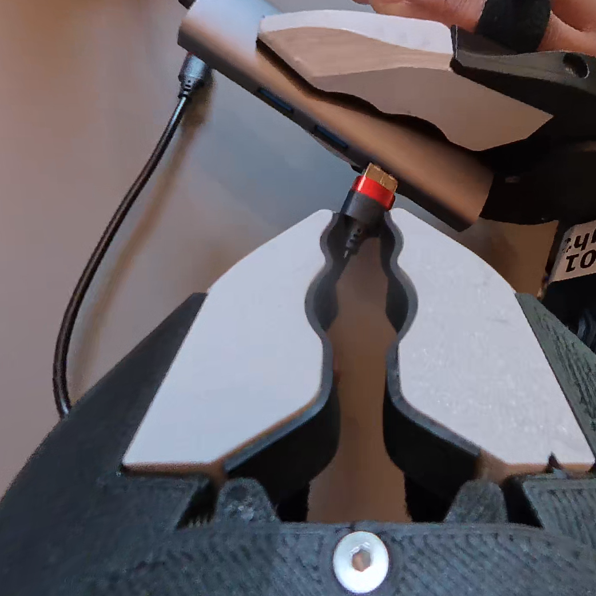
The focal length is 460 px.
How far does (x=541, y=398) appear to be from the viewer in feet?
0.230

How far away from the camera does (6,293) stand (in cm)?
16.5

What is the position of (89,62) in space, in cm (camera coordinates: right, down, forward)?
(-7.5, -8.8, 17.3)

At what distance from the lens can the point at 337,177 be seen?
231mm

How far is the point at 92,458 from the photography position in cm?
7.2

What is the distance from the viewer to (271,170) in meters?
0.212

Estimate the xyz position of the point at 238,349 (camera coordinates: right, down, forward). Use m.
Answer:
(-0.010, 0.008, 0.085)

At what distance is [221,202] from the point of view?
0.657 ft

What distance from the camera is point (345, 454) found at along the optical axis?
9.35 inches

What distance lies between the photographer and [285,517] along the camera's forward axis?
0.715 feet

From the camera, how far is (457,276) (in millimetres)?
95
